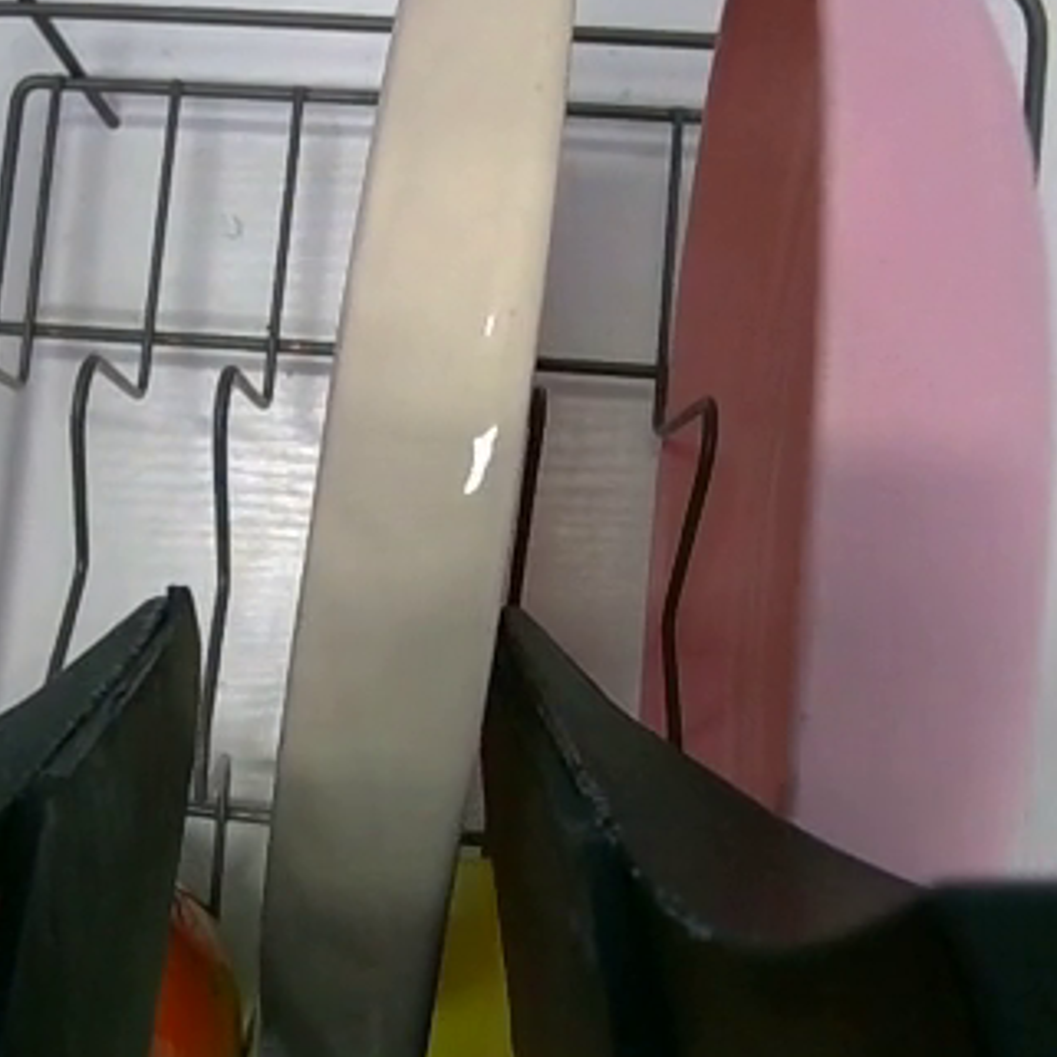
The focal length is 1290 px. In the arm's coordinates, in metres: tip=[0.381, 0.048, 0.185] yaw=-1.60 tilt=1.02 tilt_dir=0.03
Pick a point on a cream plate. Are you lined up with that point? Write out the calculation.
Cream plate: at (442, 337)
Where the gripper would land if lowered vertically: (336, 629)
Error right in the image ≈ 0.015 m
Error up in the image ≈ 0.023 m
Image right, in the arm's axes = (cos(yaw), sin(yaw)) = (cos(-1.60), sin(-1.60)) = (-0.029, -1.000)
Image up, in the arm's axes = (-sin(yaw), cos(yaw)) = (1.000, -0.029)
Move = error right × image right + error up × image up = 0.015 × (-0.029, -1.000) + 0.023 × (1.000, -0.029) = (0.023, -0.016) m
New position = tip + move = (0.381, 0.048) + (0.023, -0.016) = (0.404, 0.032) m
Distance to move = √(0.023² + (-0.016)²) = 0.028 m
Lined up (within 0.02 m)? 0.028 ≥ 0.02, so no
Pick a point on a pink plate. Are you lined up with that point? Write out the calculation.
Pink plate: at (870, 403)
Where the gripper would land if lowered vertically: (336, 629)
Error right in the image ≈ 0.049 m
Error up in the image ≈ 0.018 m
Image right, in the arm's axes = (cos(yaw), sin(yaw)) = (cos(-1.60), sin(-1.60)) = (-0.029, -1.000)
Image up, in the arm's axes = (-sin(yaw), cos(yaw)) = (1.000, -0.029)
Move = error right × image right + error up × image up = 0.049 × (-0.029, -1.000) + 0.018 × (1.000, -0.029) = (0.017, -0.050) m
New position = tip + move = (0.381, 0.048) + (0.017, -0.050) = (0.398, -0.002) m
Distance to move = √(0.017² + (-0.050)²) = 0.053 m
Lined up (within 0.02 m)? 0.053 ≥ 0.02, so no
